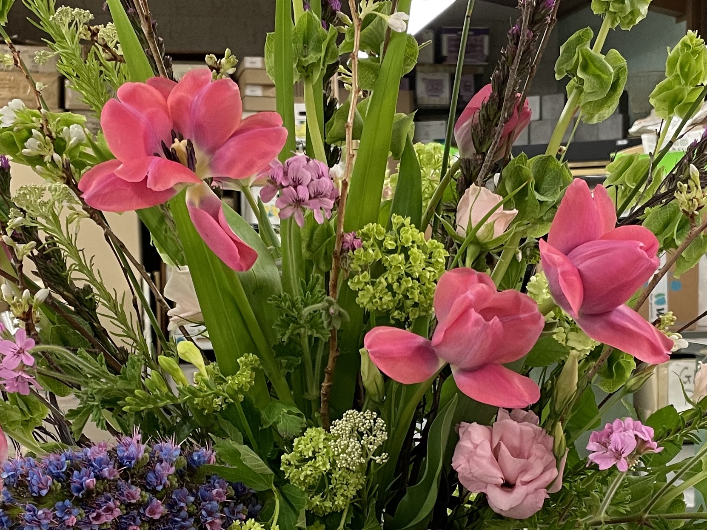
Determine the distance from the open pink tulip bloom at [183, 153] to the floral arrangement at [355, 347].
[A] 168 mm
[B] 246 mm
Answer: A
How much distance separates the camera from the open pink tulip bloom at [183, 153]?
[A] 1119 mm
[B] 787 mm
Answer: B
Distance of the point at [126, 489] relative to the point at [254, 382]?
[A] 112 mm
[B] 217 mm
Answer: A
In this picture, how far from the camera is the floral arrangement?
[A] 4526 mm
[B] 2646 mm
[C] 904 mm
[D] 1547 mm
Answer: C
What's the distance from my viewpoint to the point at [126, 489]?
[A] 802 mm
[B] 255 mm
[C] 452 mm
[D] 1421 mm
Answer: A
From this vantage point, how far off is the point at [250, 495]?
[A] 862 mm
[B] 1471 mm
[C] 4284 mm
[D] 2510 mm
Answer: A
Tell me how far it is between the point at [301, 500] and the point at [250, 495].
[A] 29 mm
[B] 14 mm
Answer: A
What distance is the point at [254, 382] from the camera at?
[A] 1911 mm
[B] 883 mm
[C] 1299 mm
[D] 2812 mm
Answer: B
